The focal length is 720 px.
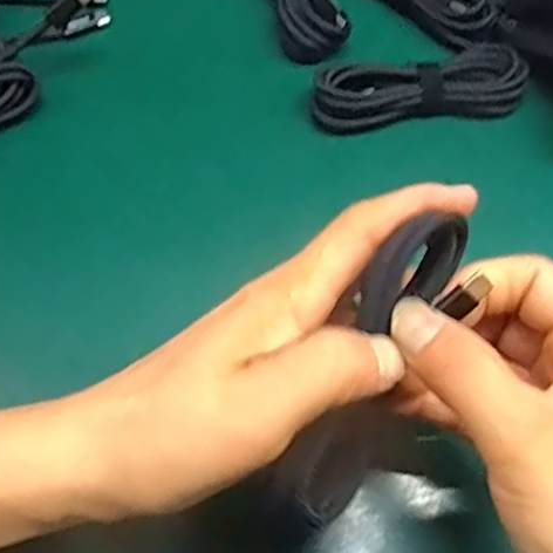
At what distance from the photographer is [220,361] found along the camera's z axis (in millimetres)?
206

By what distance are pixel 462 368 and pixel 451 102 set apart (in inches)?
7.99

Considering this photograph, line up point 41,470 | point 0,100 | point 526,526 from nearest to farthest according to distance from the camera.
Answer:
1. point 526,526
2. point 41,470
3. point 0,100

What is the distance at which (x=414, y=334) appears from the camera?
0.215 m

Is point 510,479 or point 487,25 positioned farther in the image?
point 487,25

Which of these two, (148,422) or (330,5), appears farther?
(330,5)

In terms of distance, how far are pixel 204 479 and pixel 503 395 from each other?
84mm

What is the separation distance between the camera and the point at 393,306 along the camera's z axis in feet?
0.722

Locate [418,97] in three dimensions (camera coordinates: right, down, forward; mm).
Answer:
(73, -91, 362)

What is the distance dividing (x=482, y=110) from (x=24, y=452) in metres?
0.272

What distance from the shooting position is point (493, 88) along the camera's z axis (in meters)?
0.364

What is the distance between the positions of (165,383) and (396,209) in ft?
0.298

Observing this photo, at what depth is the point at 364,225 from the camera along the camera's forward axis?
0.754 ft

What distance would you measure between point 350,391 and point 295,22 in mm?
248

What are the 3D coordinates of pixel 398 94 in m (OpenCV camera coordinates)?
(0.062, -0.092, 0.361)

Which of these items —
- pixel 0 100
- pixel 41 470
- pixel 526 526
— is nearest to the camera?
pixel 526 526

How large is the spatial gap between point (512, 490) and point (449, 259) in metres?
0.075

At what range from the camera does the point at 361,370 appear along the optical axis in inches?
7.88

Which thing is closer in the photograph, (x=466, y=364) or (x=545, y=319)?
(x=466, y=364)

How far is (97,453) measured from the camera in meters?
0.207

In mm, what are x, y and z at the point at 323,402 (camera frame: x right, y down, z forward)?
(13, 35, 199)

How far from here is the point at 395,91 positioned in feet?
1.185

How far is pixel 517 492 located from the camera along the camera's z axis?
19.0cm
